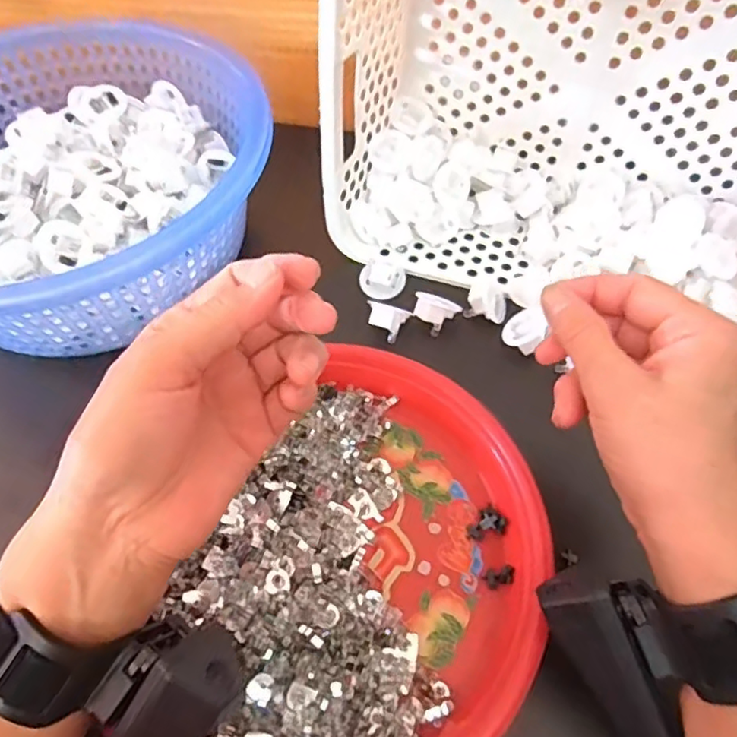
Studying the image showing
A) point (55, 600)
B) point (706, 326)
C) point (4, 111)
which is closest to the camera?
point (55, 600)

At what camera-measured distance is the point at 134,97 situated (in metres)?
0.462

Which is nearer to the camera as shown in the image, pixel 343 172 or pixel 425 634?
pixel 425 634

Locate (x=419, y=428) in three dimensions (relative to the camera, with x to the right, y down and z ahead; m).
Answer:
(0.032, 0.037, 0.372)

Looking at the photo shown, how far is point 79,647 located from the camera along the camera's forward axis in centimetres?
21.7

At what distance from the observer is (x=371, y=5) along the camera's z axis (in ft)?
1.209

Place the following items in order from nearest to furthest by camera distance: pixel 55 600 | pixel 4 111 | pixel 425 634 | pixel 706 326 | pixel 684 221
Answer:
pixel 55 600 < pixel 706 326 < pixel 425 634 < pixel 684 221 < pixel 4 111

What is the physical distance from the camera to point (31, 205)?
1.381 feet

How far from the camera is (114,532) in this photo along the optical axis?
0.678ft

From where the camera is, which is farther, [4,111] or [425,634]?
[4,111]

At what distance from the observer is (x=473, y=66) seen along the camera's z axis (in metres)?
0.430

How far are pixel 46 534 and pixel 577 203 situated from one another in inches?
15.63

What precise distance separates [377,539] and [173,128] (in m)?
0.330

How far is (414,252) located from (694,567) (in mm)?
296

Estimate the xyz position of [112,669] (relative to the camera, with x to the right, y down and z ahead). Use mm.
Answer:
(-98, 115, 225)

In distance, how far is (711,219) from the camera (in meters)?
0.427

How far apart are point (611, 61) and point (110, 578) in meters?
0.425

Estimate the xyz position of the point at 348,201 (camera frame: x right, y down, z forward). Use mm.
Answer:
(-15, -123, 437)

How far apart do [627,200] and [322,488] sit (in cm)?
30.6

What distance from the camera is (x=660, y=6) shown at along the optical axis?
37.1cm

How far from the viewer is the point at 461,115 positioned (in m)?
0.458

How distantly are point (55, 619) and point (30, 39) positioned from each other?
43.2 centimetres

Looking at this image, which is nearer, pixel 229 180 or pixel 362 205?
pixel 229 180
